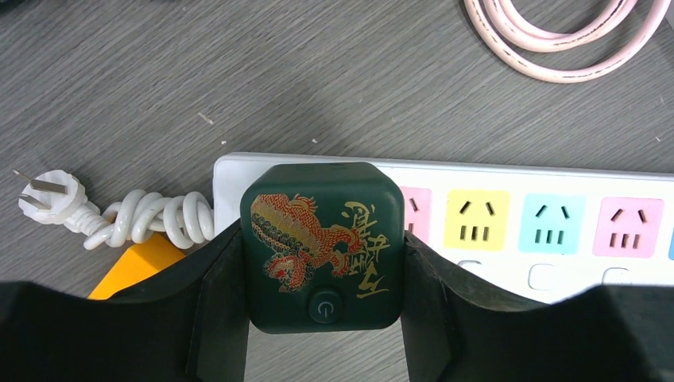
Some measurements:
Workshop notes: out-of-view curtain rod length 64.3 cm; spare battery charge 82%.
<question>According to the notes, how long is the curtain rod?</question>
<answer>64.3 cm</answer>
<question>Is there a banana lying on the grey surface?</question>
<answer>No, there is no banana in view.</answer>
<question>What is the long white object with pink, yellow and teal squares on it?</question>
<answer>A power strip</answer>
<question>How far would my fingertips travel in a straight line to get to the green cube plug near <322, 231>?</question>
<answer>about 1.5 in</answer>
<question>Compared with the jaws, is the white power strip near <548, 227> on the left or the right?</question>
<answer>right</answer>
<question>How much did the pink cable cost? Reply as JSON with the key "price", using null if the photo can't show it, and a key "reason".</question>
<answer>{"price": null, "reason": "The photo can't show what the cable cost."}</answer>
